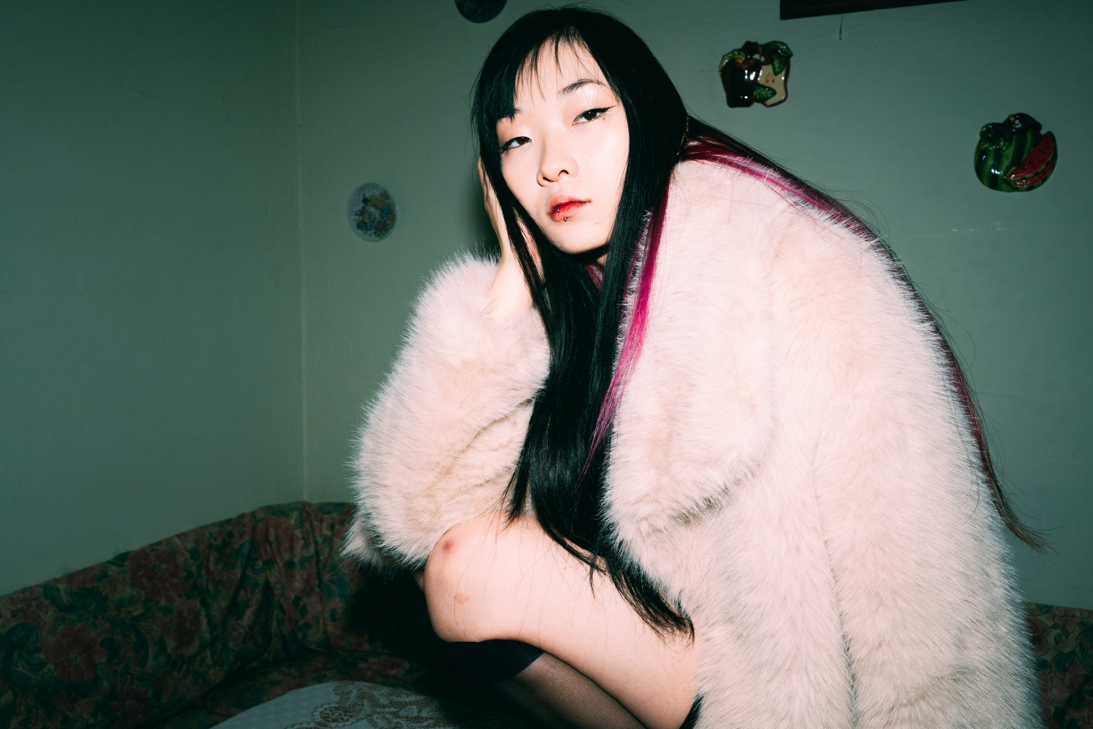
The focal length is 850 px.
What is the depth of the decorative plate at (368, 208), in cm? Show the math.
Edge pixels: (372, 183), (372, 241)
True size ≈ 12.0 cm
Size in pixels = 241 − 183 = 58 px
Distance = focal length × true size ÷ size in pixels = 850 × 12.0 ÷ 58 = 175.9 cm
